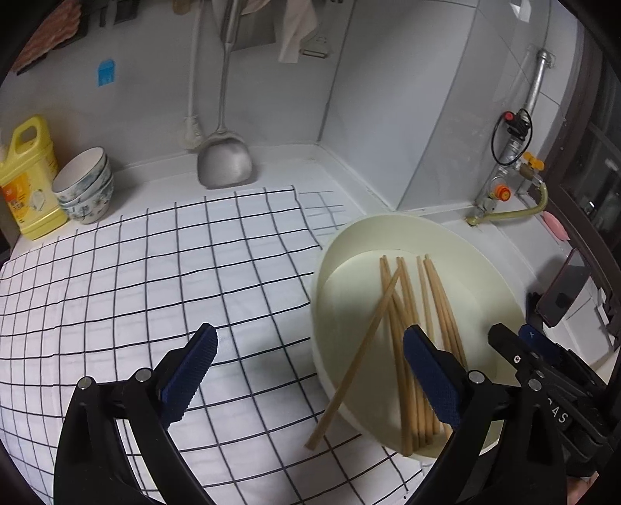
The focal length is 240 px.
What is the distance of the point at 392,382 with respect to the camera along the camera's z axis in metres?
0.202

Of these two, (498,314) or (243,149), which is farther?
(243,149)

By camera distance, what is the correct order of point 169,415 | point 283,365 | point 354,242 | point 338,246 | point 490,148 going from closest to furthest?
point 169,415
point 283,365
point 338,246
point 354,242
point 490,148

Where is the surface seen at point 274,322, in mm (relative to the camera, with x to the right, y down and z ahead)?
(-38, 66, 246)

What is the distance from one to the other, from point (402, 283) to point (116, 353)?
0.346 metres

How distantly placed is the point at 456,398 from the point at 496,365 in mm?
273

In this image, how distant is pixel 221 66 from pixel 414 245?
1.395 ft

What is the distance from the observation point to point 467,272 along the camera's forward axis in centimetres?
29.8

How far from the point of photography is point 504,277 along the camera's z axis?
0.388m

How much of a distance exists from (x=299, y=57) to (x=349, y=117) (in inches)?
6.11

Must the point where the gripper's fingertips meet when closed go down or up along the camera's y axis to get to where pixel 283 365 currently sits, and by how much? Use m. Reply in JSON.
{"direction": "down", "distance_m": 0.069}

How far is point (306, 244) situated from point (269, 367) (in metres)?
0.172

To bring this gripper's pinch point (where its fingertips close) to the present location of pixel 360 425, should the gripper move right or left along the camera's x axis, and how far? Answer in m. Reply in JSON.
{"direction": "right", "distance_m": 0.033}

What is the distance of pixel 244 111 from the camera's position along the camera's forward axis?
37.2cm

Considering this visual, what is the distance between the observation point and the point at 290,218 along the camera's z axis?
1.149ft

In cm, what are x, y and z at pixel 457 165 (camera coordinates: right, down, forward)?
(26.0, -16.7, 33.9)

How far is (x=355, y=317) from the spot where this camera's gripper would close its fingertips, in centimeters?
12.3

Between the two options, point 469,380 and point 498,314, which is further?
point 498,314

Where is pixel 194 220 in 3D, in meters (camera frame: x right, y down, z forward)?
(-0.164, -0.055, 0.306)

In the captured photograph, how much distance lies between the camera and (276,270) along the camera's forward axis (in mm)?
289

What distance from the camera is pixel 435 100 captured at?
9.16 inches

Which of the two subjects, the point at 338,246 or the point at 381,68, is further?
the point at 381,68

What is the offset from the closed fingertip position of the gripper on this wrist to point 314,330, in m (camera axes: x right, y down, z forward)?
(0.003, 0.016, 0.036)

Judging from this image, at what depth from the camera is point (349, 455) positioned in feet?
0.536

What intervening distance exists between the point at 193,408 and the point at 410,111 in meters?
0.446

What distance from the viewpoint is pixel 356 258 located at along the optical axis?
0.965 feet

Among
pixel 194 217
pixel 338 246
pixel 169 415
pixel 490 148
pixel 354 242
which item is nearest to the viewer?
pixel 169 415
